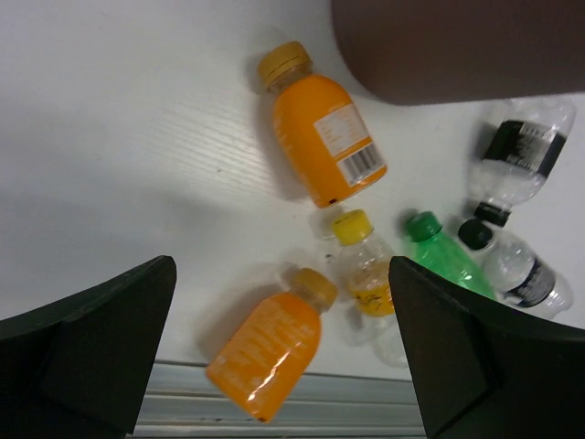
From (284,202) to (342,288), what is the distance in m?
0.104

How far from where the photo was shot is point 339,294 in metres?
0.341

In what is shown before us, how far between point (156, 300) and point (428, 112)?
1.013 feet

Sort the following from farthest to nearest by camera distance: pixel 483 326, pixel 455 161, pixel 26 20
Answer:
1. pixel 455 161
2. pixel 26 20
3. pixel 483 326

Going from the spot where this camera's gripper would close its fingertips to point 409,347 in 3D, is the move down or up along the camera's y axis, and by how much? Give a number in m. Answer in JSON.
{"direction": "down", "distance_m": 0.027}

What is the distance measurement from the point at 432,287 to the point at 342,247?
0.704 feet

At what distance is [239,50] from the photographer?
268mm

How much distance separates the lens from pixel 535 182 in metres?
0.343

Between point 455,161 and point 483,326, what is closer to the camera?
point 483,326

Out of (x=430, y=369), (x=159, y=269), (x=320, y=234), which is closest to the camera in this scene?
(x=430, y=369)

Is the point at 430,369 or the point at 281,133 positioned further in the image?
the point at 281,133

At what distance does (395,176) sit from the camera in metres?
0.342

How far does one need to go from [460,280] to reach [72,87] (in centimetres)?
35.4

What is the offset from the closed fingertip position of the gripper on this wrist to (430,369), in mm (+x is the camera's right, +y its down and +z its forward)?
(46, 27, -44)

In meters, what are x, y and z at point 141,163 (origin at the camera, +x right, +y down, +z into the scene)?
(-0.111, -0.044, 0.256)

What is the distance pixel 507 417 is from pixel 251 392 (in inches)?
8.16

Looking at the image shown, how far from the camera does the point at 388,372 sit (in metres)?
0.384

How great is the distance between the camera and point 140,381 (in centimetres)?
11.8

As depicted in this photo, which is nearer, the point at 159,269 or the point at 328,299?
the point at 159,269

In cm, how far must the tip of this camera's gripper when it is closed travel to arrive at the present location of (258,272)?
16.0

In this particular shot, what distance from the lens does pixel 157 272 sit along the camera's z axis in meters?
0.133

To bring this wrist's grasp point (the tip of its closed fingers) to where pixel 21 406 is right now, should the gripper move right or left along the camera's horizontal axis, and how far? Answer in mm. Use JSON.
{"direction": "left", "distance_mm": 47}

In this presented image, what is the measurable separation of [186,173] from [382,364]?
0.280 m

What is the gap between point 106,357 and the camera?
98 mm

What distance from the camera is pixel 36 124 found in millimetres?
229

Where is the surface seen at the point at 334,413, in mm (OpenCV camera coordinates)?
(40, 196, 367)

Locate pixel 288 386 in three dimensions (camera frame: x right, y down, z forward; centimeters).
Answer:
(-0.5, 11.9, 26.2)
